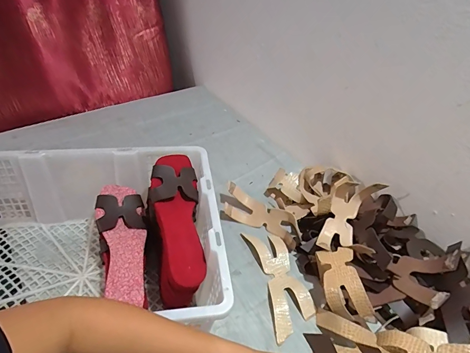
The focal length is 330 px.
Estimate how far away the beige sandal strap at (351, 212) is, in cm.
65.2
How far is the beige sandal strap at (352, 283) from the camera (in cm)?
57.5
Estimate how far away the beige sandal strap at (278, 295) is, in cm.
63.4
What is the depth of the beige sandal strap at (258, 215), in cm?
71.6
